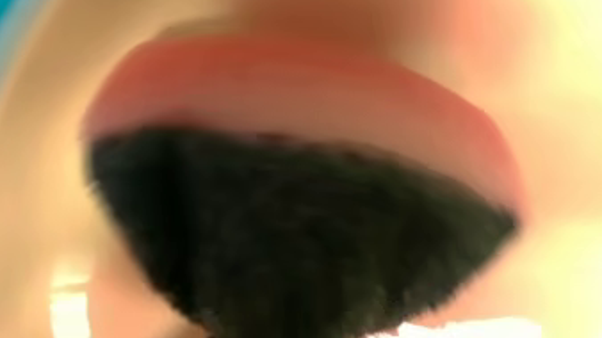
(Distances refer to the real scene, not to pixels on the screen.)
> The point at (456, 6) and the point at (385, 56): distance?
13 mm
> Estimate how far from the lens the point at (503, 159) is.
97 mm
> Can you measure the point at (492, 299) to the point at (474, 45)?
45 mm
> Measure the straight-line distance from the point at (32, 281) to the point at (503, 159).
86 mm
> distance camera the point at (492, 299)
105 mm
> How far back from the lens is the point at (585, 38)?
89 mm
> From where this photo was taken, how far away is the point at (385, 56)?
95 mm
